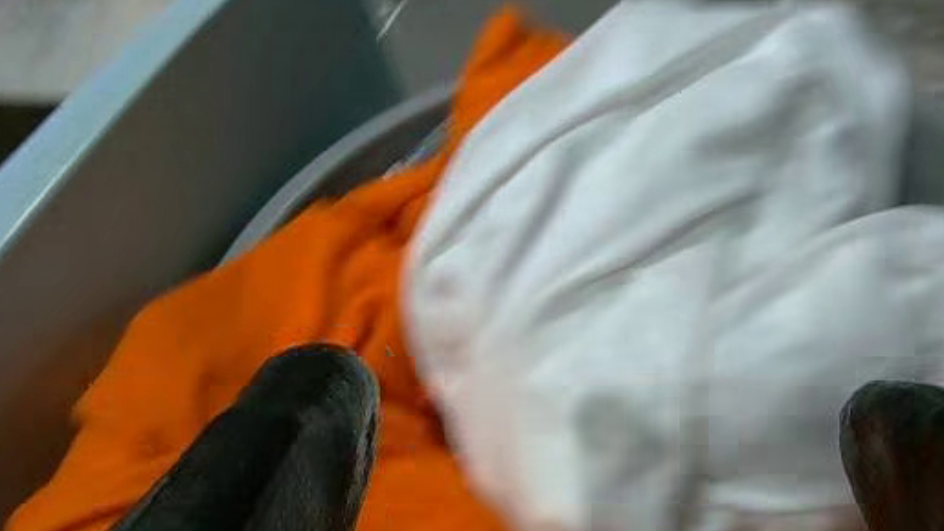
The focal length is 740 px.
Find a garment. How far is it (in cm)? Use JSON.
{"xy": [662, 274], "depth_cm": 22.0}
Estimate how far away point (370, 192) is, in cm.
27.3
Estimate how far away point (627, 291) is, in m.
0.222
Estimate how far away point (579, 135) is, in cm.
25.3
